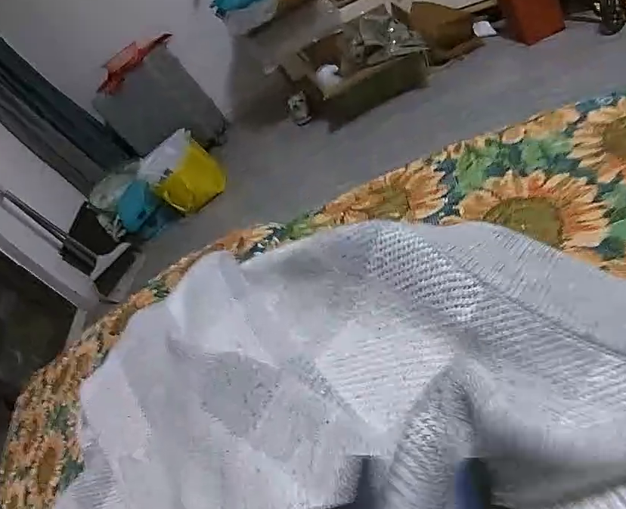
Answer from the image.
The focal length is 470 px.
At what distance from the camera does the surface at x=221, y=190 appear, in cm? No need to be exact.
213cm
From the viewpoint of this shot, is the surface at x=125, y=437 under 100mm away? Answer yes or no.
no
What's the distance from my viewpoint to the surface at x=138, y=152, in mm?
2600mm
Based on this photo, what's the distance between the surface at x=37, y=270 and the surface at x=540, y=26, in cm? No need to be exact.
254cm
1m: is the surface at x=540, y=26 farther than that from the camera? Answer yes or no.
yes
